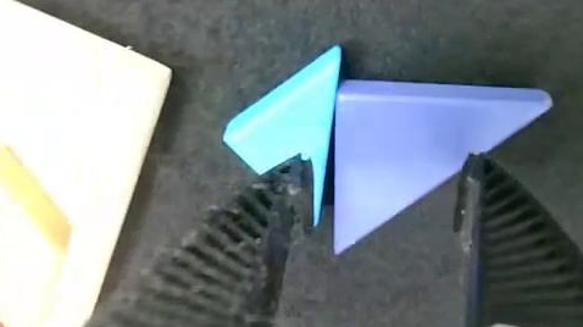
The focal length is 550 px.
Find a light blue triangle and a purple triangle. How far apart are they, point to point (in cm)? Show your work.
Light blue triangle: at (284, 126), depth ≈ 12.8 cm
Purple triangle: at (410, 137), depth ≈ 12.8 cm
Difference in the image plane ≈ 2.9 cm
Depth difference = 12.8 − 12.8 = 0.0 cm
Total distance = √(difference in the image plane² + depth difference²) = √(2.9² + 0.0²) = 2.9 cm
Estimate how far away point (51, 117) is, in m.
0.14
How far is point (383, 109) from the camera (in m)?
0.12
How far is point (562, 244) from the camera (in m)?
0.10
